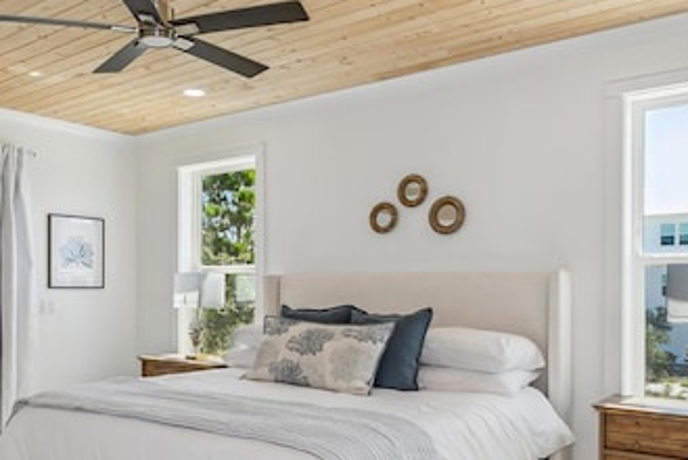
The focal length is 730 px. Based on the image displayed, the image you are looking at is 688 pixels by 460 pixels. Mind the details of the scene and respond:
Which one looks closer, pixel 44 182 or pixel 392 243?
pixel 392 243

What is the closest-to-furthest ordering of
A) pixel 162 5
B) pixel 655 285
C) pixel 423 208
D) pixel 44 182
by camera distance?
pixel 162 5
pixel 655 285
pixel 423 208
pixel 44 182

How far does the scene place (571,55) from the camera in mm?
4184

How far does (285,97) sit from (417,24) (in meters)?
1.62

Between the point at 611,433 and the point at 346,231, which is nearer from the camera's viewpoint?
the point at 611,433

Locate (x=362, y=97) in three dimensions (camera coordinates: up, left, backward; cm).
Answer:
(89, -12, -505)

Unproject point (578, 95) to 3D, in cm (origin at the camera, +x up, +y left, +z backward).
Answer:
(73, -128, -416)

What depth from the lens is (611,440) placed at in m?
3.47

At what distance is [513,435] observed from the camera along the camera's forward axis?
3401 millimetres

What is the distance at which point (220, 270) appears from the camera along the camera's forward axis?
589 centimetres

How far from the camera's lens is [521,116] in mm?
4348

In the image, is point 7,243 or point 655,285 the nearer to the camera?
point 655,285

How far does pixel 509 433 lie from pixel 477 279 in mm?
1132

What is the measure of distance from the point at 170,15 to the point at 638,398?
2.92 metres

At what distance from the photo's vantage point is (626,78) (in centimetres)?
400

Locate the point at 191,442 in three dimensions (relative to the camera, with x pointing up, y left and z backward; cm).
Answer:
(-79, 57, -264)

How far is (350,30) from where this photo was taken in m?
3.92

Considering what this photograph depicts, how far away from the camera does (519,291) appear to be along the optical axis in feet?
13.6

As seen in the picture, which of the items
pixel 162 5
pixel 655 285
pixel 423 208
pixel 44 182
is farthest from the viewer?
pixel 44 182

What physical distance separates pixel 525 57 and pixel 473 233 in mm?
1047

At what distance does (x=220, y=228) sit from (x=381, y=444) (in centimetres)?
373

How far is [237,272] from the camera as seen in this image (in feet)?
19.1

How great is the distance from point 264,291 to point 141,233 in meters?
1.76
